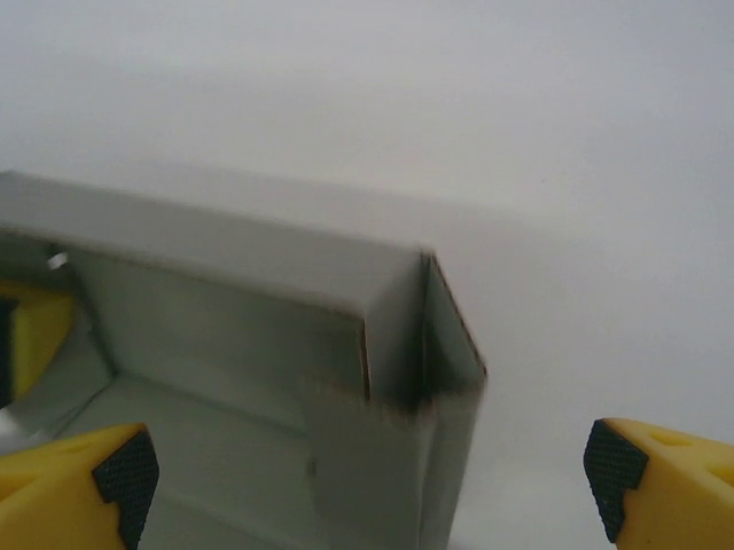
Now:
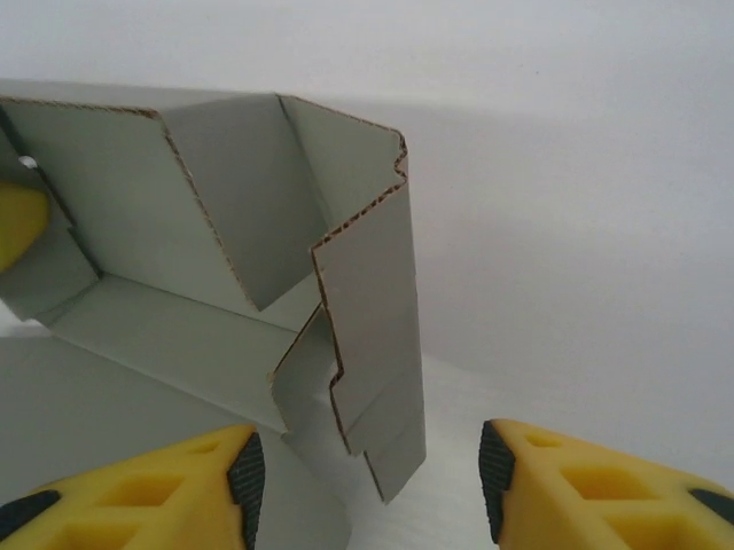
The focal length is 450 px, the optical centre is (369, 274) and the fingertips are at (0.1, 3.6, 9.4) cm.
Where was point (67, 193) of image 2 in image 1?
[95, 293]
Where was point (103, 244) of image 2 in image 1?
[126, 344]
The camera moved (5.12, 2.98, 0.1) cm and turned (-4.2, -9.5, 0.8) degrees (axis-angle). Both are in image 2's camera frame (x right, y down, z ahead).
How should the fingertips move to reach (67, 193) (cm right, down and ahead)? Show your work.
Same point in image 1: (95, 293)
Lens distortion: small
With the camera's turn undone = (95, 293) rotated by (4.2, 9.5, -0.8) degrees = (189, 263)
Parallax in x = 189 - 67 = 122 px
Pixels from centre = 189 - 369 = -180 px
Depth = (focal length * move right - pixels from centre * move ahead) / parallax = (450 * 5.12 - (-180) * 0.1) / 122 = (2304 - (-18)) / 122 = 2322 / 122 = 19.0 cm
Right of the camera ~ -13.0 cm
Down from the camera ~ -3.5 cm
Offset = (right, down, depth) - fingertips = (-13.0, -3.5, 19.0) - (0.1, 3.6, 9.4) = (-13.1, -7.1, 9.6) cm
Would closing now pinch that exact spot? no
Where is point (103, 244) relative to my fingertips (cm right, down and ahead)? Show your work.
Same point in image 1: (126, 344)
Lens distortion: small
With the camera's turn undone = (126, 344) rotated by (4.2, 9.5, -0.8) degrees = (217, 309)
Parallax in x = 217 - 103 = 114 px
Pixels from centre = 217 - 369 = -152 px
Depth = (focal length * move right - pixels from centre * move ahead) / parallax = (450 * 5.12 - (-152) * 0.1) / 114 = (2304 - (-15.2)) / 114 = 2319.2 / 114 = 20.3 cm
Right of the camera = (x - centre x) * depth / focal length = (103 - 369) * 20.3 / 450 = -12.0 cm
Down from the camera = (y - centre y) * depth / focal length = (244 - 274) * 20.3 / 450 = -1.4 cm
Offset = (right, down, depth) - fingertips = (-12.0, -1.4, 20.3) - (0.1, 3.6, 9.4) = (-12.1, -5.0, 10.9) cm
Would closing now pinch that exact spot? no
